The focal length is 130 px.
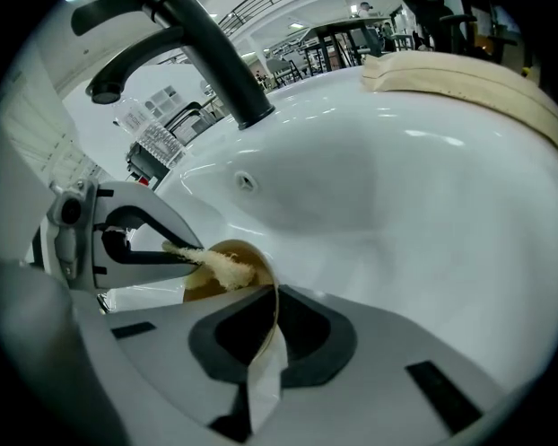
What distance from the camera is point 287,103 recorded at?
0.105 meters

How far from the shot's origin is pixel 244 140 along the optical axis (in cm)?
11.8

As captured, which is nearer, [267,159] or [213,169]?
[267,159]

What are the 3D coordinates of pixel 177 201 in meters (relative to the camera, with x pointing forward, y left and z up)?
(0.223, 0.198, 0.041)

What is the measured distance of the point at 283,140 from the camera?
0.309ft

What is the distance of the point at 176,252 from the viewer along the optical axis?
0.110m

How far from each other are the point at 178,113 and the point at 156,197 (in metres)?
1.005

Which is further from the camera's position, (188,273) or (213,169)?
(213,169)

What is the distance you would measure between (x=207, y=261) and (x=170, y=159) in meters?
0.289

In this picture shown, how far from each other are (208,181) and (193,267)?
0.378ft

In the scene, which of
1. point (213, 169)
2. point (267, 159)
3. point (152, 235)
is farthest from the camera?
point (152, 235)

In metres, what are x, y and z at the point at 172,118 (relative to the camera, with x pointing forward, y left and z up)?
(0.602, 0.700, 0.687)

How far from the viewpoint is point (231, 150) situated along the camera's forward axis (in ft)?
0.416

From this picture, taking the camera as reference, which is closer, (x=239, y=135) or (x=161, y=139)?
(x=239, y=135)

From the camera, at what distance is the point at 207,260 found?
11.6cm

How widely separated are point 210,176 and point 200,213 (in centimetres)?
9.8

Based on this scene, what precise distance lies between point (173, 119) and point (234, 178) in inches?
40.61

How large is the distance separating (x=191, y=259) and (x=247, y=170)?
10.4cm

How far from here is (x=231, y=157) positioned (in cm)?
12.7

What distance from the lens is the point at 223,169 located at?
139mm

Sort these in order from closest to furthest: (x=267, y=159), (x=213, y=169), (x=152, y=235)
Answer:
(x=267, y=159)
(x=213, y=169)
(x=152, y=235)

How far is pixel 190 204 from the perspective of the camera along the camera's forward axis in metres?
0.226

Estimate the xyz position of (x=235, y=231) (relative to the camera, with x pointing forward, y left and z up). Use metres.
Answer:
(0.212, 0.070, -0.015)
